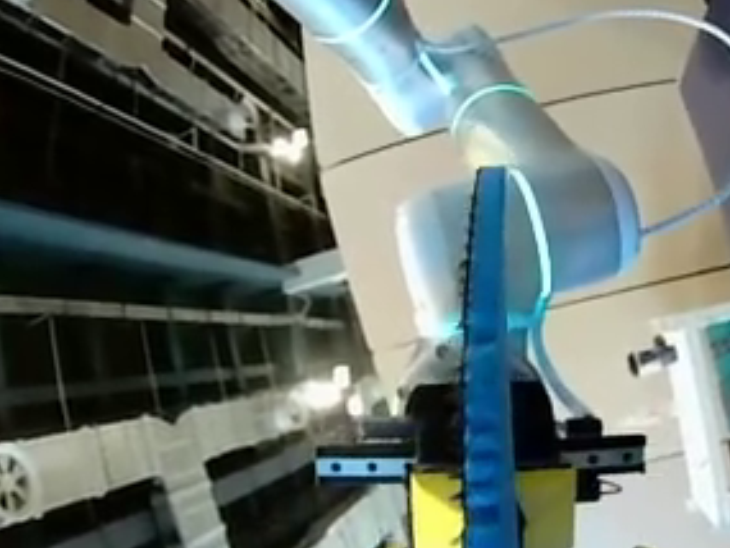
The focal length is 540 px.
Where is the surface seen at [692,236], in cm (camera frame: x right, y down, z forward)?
(129.0, -18.2, 188.1)

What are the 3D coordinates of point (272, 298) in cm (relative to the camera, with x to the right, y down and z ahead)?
(-120.6, 28.8, 698.3)

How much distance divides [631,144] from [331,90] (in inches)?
51.33

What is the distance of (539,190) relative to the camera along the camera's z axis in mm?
379

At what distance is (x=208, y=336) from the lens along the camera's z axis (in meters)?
5.819

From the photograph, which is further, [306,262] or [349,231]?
[306,262]

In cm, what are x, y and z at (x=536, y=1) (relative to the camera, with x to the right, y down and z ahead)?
(66.3, -122.8, 209.8)

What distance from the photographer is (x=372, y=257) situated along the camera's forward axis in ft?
7.394

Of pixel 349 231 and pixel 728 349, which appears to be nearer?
pixel 728 349

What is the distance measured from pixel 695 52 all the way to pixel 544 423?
2.665 feet

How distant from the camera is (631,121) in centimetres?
194.4

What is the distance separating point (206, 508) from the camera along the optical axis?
4.809 meters

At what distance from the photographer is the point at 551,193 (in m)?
0.377

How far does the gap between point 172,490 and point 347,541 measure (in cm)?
262.6

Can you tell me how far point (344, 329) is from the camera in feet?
24.036

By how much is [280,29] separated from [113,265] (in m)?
4.450

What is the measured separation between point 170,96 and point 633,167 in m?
5.114

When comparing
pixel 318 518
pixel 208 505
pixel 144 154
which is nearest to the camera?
pixel 208 505

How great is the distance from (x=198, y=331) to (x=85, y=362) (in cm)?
156.5

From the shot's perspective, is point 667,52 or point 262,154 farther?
point 262,154

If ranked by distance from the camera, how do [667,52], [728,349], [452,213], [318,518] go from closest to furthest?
[452,213], [728,349], [667,52], [318,518]

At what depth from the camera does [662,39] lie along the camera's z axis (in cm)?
191.2

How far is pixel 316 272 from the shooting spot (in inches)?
270.62
